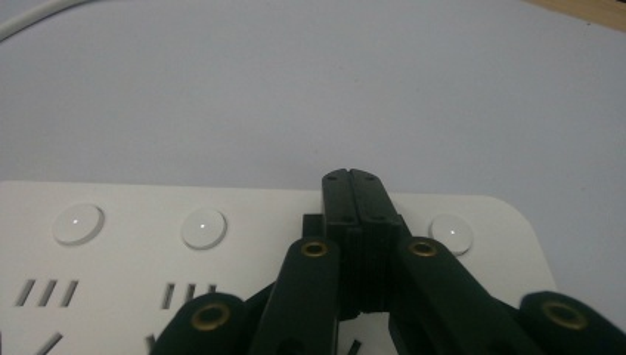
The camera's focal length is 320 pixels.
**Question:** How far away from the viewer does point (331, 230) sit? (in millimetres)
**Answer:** 76

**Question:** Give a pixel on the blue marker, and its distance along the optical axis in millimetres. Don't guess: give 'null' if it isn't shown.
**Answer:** null

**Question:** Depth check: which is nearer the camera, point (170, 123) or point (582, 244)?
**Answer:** point (582, 244)

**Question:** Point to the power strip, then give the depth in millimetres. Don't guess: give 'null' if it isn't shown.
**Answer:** (148, 244), 107mm

